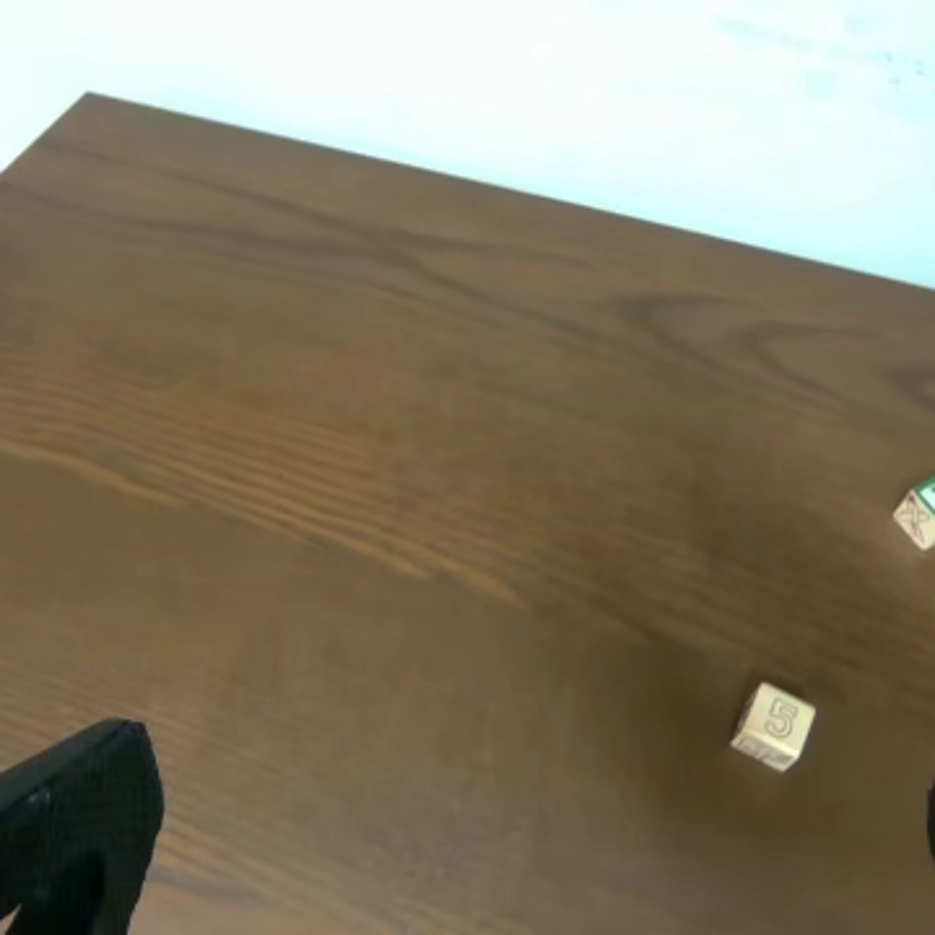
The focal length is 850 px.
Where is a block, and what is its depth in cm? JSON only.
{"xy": [777, 715], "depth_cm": 42.8}
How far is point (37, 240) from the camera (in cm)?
63.4
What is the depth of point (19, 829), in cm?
7.2
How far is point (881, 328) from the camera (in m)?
0.624
